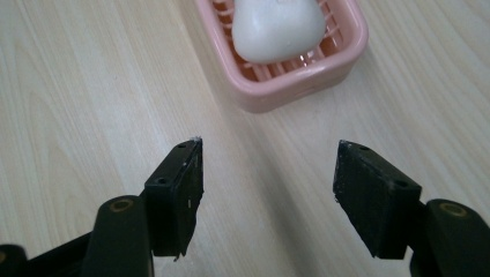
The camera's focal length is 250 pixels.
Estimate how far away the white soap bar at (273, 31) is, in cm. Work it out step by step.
Actual span ≈ 4.8 cm
Opposite edges: (232, 31), (324, 31)
Span in pixels = 324 - 232 = 92 px
Distance = focal length * actual span / span in pixels = 250 * 4.8 / 92 = 13.0 cm
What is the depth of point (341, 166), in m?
0.094
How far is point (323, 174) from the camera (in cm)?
16.0
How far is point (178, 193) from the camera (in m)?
0.070
